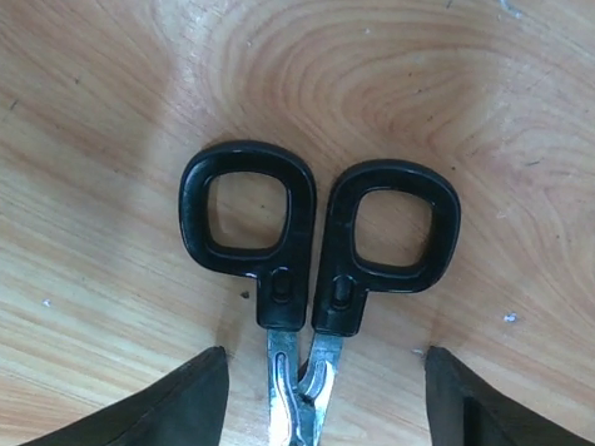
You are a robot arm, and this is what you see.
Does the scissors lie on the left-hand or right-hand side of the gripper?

Left

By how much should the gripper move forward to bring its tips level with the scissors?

Around 8 millimetres

